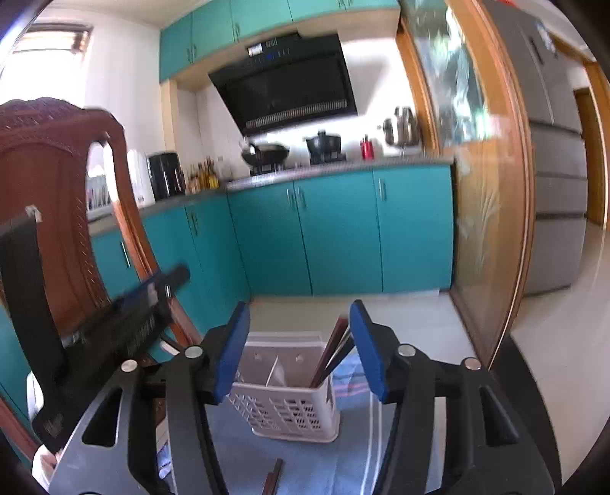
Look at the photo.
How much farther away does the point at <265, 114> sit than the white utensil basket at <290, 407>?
The point at <265, 114> sits 1.27 meters further back.
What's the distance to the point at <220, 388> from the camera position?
0.07 meters or so.
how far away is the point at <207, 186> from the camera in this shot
I'd estimate 1.69 meters.
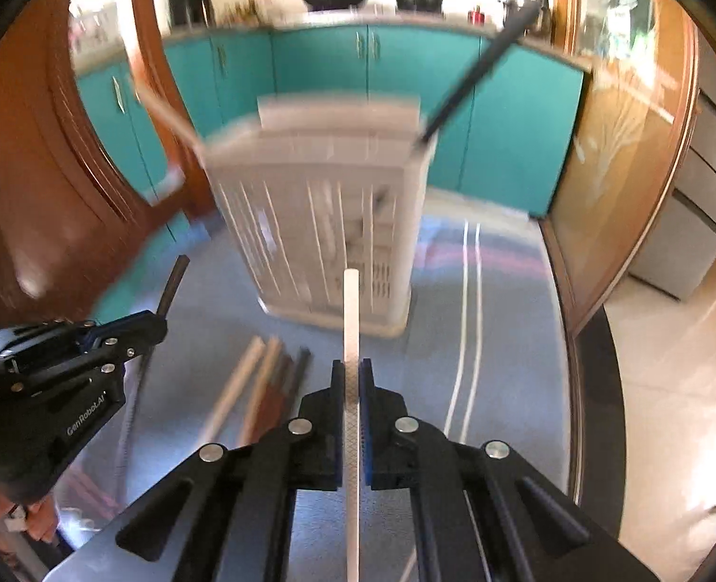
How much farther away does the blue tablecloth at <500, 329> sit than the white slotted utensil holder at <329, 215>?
The blue tablecloth at <500, 329> sits 0.05 meters further back.
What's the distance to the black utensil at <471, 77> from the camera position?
0.09 meters or so.
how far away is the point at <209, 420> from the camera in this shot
I'd estimate 0.19 meters.
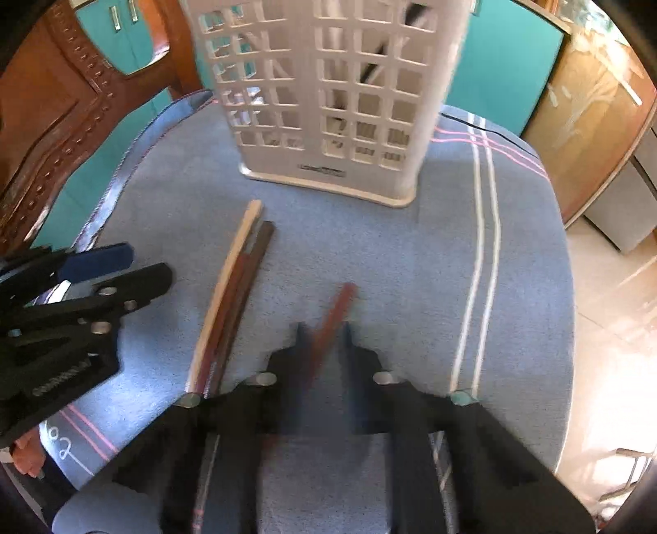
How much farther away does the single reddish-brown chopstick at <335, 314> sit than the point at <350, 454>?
The single reddish-brown chopstick at <335, 314> sits 0.04 meters further back.
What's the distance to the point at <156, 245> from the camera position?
0.15 meters or so.
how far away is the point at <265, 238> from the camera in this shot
I'd estimate 0.15 meters.
